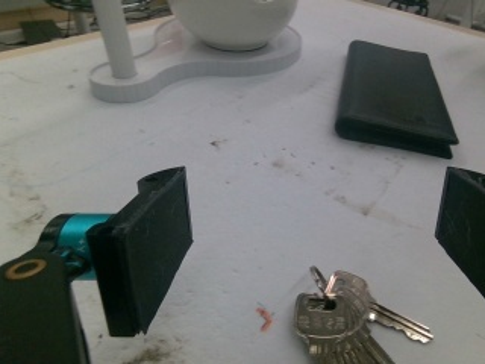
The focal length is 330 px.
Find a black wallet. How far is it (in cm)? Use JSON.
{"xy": [393, 111], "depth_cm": 26.8}
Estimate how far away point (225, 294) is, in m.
0.157
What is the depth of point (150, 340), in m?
0.139
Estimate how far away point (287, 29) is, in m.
0.415
